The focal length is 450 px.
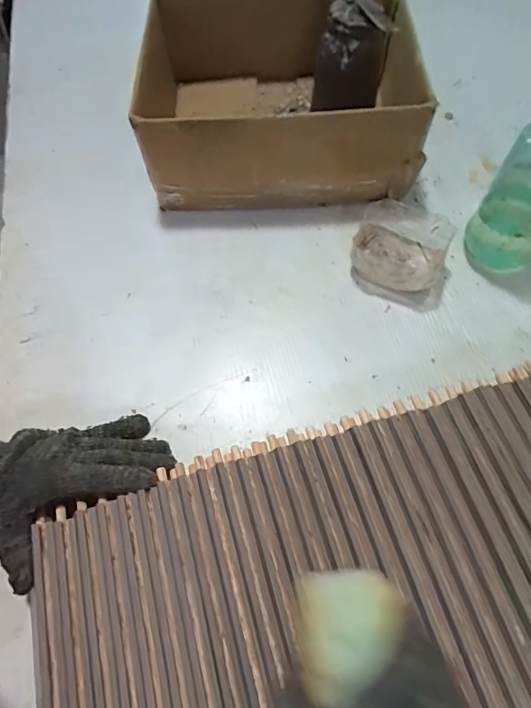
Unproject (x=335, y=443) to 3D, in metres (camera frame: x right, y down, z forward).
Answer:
(0.060, 0.077, 0.384)

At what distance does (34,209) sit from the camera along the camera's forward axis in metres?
0.57

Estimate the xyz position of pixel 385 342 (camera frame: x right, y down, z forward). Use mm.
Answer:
(129, -12, 482)

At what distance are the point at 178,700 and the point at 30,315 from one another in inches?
15.84

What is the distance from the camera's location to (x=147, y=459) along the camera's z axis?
400 millimetres

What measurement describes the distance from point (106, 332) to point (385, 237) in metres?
0.34

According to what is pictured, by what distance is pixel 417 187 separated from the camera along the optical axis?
57.5 centimetres

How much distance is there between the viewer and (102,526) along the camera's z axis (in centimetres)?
36.3

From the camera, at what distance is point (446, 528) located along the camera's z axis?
0.35 metres

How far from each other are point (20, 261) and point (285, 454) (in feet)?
1.32

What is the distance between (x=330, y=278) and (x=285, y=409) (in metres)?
0.17

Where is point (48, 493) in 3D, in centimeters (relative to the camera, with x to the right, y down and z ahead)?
(-17.9, 11.5, 36.8)

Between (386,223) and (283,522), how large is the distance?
35.4 centimetres

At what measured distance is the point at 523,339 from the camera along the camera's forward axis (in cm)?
47.4

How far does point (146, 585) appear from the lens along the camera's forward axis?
0.34 meters

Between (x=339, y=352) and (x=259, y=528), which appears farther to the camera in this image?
(x=339, y=352)

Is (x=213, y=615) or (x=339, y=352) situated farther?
(x=339, y=352)

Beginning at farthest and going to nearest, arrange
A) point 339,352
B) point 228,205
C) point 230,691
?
point 228,205 → point 339,352 → point 230,691

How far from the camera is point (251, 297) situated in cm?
51.3

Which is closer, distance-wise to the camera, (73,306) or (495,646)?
(495,646)

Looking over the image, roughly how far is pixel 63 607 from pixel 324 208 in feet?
1.60

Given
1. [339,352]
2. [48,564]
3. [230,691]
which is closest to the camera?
[230,691]

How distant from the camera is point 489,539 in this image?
347mm
